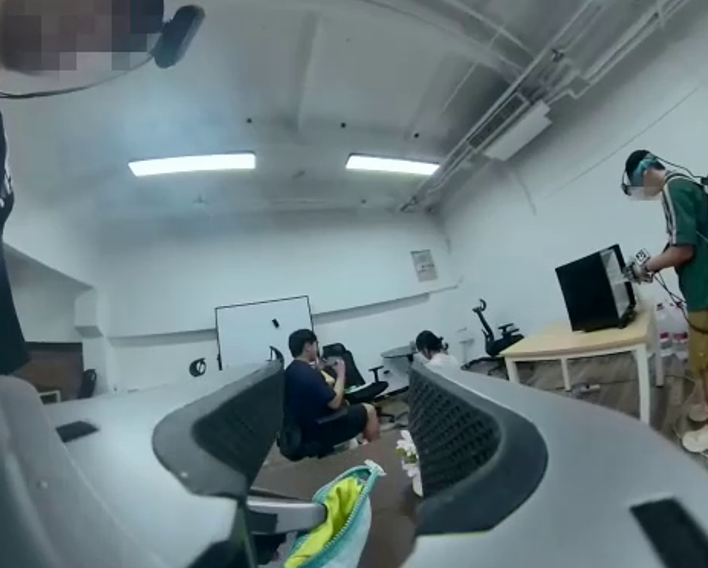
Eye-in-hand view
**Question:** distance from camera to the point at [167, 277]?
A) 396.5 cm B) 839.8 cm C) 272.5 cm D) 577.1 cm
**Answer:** C)

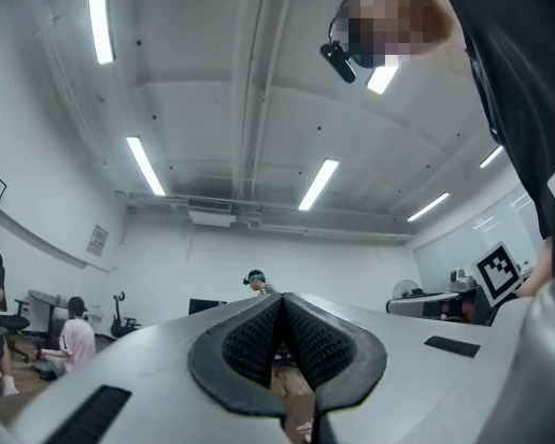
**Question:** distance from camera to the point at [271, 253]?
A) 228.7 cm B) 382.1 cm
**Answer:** B)

